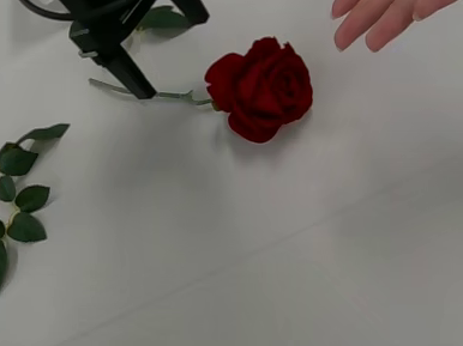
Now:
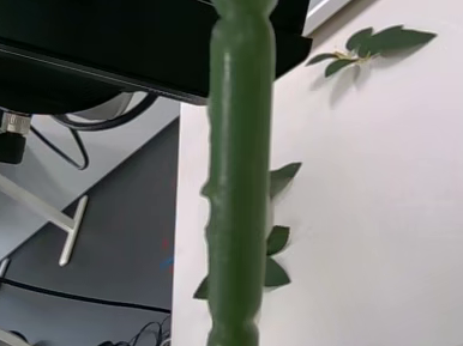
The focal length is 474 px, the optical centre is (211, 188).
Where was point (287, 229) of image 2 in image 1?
[47, 189]
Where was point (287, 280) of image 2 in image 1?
[43, 237]
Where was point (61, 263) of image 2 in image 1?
out of view
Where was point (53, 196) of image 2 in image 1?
out of view
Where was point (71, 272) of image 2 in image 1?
out of view
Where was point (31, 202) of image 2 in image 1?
out of view
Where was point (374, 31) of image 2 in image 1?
hidden
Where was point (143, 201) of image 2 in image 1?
out of view
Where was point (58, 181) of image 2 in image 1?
out of view
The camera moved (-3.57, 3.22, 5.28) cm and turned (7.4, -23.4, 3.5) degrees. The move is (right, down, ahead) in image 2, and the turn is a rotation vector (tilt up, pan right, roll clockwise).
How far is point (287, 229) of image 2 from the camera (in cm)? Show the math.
In image 1: (47, 189)
Lens distortion: small
Corrected for the turn = (47, 189) rotated by (-7.4, 23.4, -3.5) degrees = (249, 254)
Shift in x = 249 - 287 = -38 px
Pixels from centre = 249 - 211 = 38 px
Depth = (focal length * move right - pixels from centre * move ahead) / shift = (474 * (-3.57) - 38 * 5.28) / (-38) = (-1692.18 - 200.64) / (-38) = -1892.82 / (-38) = 49.8 cm
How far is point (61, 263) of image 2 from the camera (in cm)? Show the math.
In image 1: out of view, so can't triangulate
Depth by eye ≈ 299.1 cm
